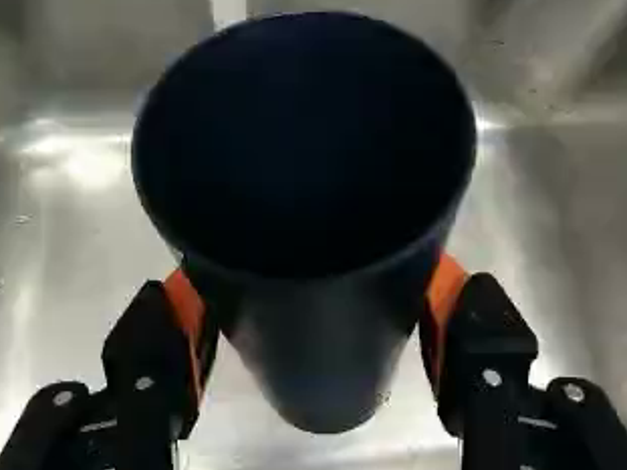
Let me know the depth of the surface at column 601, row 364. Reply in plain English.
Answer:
Along the camera's viewing axis, the surface at column 601, row 364 is 39.6 centimeters out.
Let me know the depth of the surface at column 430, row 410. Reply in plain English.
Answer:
Along the camera's viewing axis, the surface at column 430, row 410 is 42.1 centimeters out.
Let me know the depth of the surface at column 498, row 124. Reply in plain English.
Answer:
Along the camera's viewing axis, the surface at column 498, row 124 is 45.5 centimeters out.
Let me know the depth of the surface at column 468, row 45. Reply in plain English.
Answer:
Along the camera's viewing axis, the surface at column 468, row 45 is 39.6 centimeters out.
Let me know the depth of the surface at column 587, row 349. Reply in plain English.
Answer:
Along the camera's viewing axis, the surface at column 587, row 349 is 40.5 centimeters out.
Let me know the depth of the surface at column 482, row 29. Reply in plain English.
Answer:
Along the camera's viewing axis, the surface at column 482, row 29 is 38.0 centimeters out.
